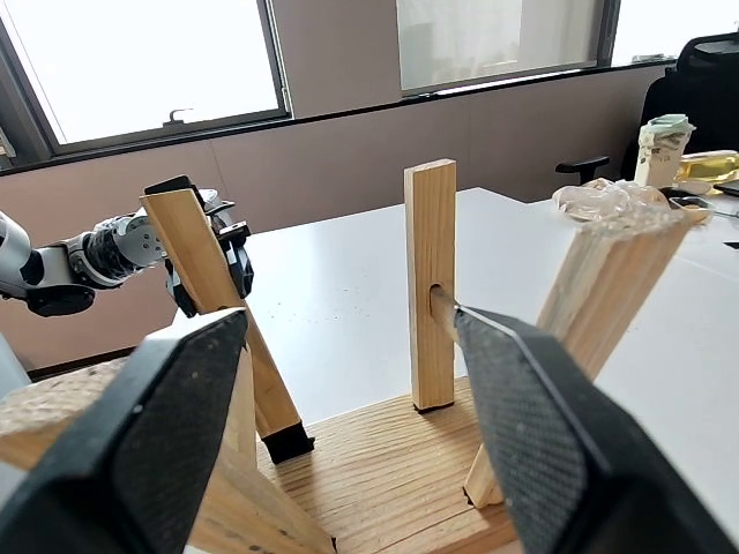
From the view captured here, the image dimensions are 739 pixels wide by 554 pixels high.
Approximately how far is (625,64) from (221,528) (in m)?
2.11

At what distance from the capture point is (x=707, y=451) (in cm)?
27.3

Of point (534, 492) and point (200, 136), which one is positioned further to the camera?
point (200, 136)

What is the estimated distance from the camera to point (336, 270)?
2.121ft

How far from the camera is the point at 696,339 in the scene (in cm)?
37.5

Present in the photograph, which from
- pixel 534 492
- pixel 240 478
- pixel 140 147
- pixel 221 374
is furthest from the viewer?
pixel 140 147

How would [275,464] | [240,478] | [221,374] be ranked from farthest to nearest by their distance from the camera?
[275,464], [240,478], [221,374]

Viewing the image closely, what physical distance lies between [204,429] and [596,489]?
74 millimetres

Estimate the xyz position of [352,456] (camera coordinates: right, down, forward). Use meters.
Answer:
(-0.008, 0.133, 0.291)

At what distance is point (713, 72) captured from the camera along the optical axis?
1.27 meters

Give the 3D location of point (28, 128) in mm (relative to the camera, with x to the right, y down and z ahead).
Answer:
(-1155, -583, 1189)

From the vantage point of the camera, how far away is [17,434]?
7.8 cm

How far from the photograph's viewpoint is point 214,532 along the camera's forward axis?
13.3 centimetres

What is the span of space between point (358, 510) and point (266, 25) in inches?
60.10

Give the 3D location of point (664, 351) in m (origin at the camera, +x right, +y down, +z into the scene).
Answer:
(0.319, 0.058, 0.370)

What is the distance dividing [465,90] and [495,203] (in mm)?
830

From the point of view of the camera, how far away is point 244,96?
1.35 metres

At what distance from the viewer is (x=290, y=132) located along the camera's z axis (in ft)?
4.32

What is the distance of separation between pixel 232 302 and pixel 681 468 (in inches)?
14.50

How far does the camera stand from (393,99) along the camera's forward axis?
1.35m

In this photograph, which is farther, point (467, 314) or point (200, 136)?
point (200, 136)

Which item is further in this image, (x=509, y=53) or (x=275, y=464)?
(x=509, y=53)

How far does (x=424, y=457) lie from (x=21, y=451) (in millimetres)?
256
